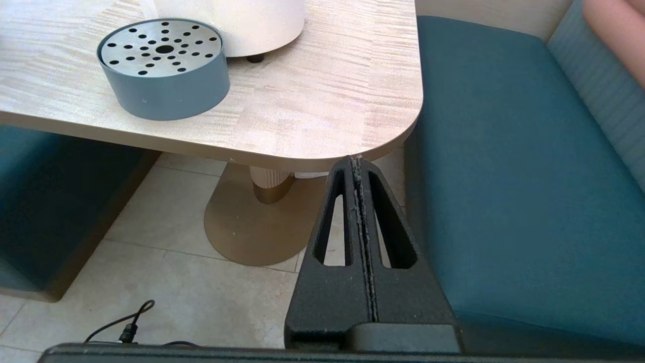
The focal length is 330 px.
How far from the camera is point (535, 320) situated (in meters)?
0.54
